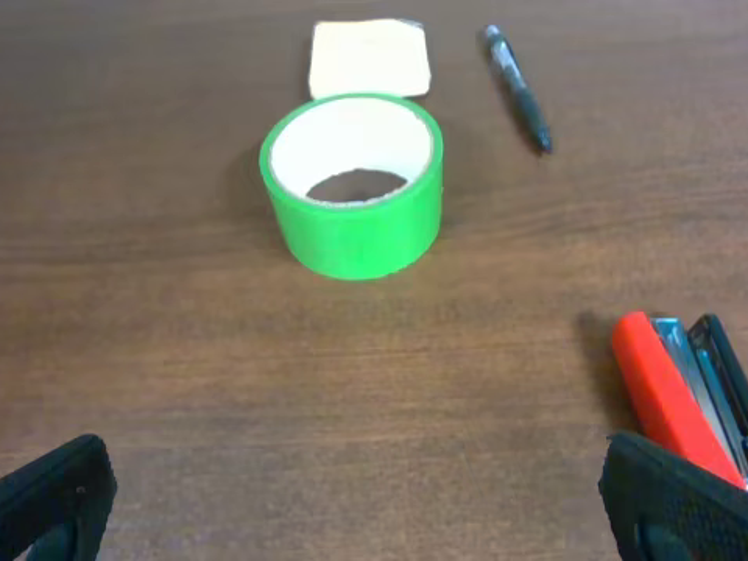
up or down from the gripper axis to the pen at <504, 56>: up
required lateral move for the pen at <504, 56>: right
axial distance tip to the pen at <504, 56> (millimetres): 309
